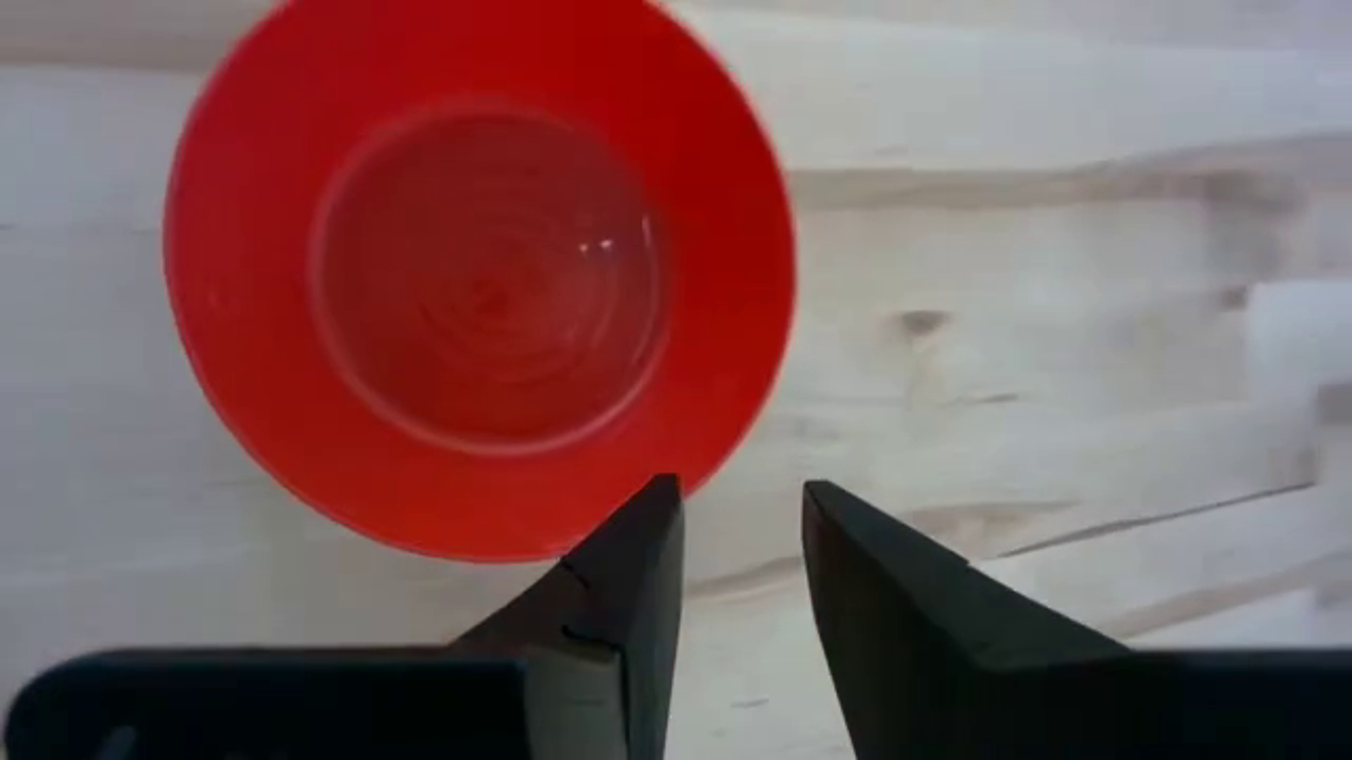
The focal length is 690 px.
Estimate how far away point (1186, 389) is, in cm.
25.9
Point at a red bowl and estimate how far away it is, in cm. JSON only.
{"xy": [480, 229], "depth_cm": 17.2}
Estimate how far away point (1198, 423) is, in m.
0.263
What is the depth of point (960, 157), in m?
0.222
